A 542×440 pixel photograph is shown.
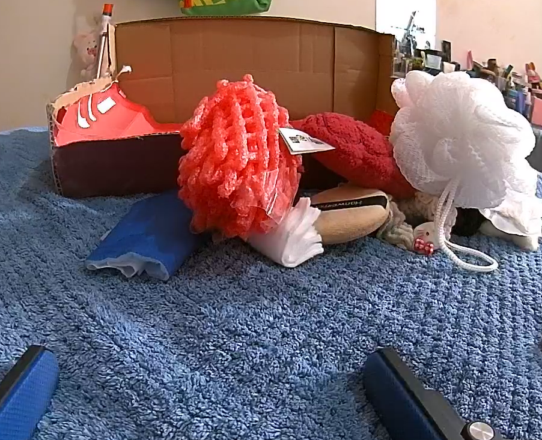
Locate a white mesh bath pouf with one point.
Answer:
(464,135)

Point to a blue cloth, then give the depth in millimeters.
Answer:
(145, 238), 155 millimeters

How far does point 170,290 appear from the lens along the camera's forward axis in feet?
0.46

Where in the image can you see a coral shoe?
(98,114)

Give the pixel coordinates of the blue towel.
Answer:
(188, 402)

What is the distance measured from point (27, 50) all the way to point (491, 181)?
155.3cm

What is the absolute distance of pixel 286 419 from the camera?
9.3 cm

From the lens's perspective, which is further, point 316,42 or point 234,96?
point 316,42

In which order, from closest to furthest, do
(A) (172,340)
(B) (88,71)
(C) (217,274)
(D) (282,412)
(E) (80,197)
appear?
1. (D) (282,412)
2. (A) (172,340)
3. (C) (217,274)
4. (E) (80,197)
5. (B) (88,71)

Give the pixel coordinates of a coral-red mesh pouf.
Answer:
[238,160]

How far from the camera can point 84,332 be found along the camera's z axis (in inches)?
4.44

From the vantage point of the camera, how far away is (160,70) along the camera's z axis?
422mm

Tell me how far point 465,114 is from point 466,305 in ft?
0.33

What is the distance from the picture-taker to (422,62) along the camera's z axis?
52.07 inches

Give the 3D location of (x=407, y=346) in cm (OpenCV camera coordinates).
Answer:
(5.2, 4.5, 12.4)

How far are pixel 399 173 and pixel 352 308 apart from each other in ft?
0.30

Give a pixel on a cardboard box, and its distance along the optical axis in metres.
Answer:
(247, 61), 0.442 metres

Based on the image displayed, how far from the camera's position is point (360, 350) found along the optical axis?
12.1 centimetres

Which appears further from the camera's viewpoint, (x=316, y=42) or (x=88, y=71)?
(x=88, y=71)

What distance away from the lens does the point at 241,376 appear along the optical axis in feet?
0.35

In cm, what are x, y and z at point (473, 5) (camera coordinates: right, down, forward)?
(97.8, -99.0, 132.2)

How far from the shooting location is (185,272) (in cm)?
15.2

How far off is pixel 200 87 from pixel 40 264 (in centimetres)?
35.3
